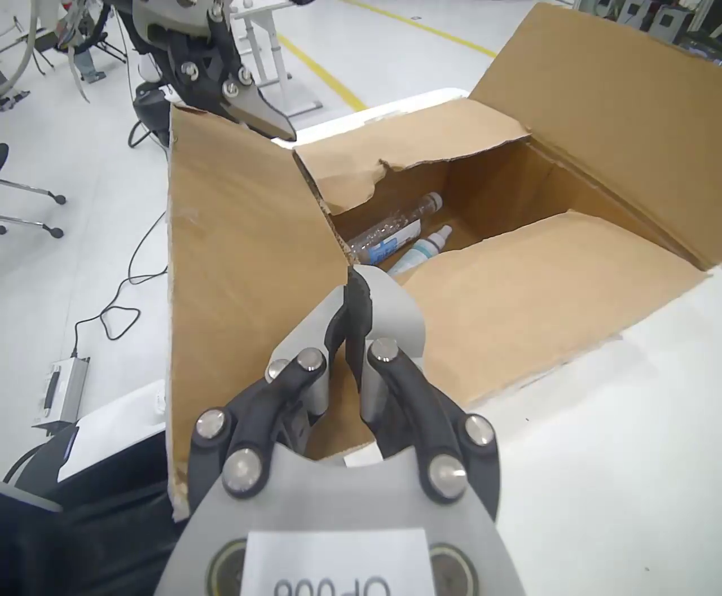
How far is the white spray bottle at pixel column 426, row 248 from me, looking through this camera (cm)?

It's 36.1 cm away.

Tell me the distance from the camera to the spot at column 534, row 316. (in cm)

Around 17.2 cm.

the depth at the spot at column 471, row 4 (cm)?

About 314.3 cm.

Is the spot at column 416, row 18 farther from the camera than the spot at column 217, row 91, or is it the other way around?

I'd go with the spot at column 416, row 18.

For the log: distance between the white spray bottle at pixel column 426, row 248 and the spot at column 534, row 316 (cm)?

Straight line: 20.4 cm.

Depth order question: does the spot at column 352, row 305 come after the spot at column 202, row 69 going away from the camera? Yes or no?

no

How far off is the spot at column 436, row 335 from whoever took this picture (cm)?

The spot at column 436, row 335 sits about 17.4 cm away.

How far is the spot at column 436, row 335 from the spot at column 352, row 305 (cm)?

Roughly 8.4 cm in a straight line.

